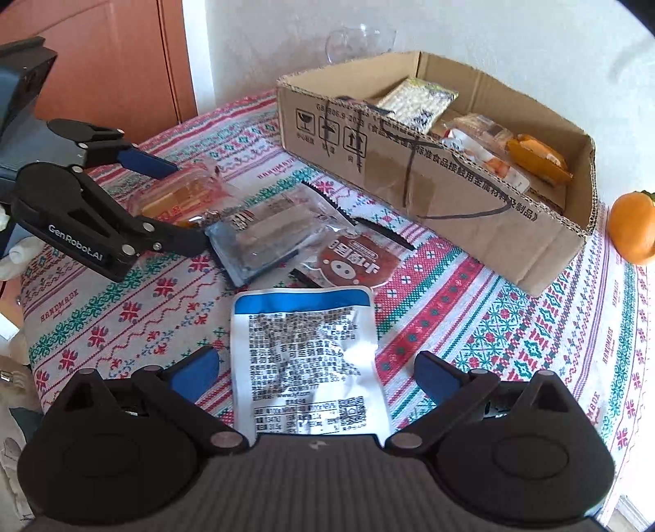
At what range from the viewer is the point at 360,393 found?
0.138 meters

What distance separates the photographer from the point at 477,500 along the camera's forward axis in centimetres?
3.6

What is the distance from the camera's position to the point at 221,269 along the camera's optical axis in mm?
186

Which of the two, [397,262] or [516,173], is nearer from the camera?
[397,262]

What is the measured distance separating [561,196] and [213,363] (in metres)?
0.328

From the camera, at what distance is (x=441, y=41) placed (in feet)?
1.023

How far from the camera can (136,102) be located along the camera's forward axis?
2.103 ft

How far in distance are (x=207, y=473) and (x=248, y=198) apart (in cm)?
21.2

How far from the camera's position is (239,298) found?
0.164 m

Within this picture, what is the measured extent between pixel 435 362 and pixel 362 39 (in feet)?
1.384

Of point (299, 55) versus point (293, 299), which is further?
point (299, 55)

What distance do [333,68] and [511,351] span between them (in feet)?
0.908

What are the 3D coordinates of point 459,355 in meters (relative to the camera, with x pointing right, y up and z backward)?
(0.079, -0.042, -0.156)

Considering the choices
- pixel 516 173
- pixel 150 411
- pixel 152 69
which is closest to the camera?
pixel 150 411

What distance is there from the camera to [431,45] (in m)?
0.327

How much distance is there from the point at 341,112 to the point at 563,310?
0.217 meters

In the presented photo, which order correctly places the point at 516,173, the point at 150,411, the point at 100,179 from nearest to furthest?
the point at 150,411 → the point at 516,173 → the point at 100,179

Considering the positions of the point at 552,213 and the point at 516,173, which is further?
the point at 516,173

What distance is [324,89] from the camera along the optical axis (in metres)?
0.249

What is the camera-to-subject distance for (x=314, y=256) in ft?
0.608

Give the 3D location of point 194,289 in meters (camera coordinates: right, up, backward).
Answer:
(-0.076, -0.006, -0.177)

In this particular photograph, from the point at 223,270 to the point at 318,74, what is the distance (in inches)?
7.66

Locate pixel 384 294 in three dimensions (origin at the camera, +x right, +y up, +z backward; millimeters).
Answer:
(39, -8, -179)
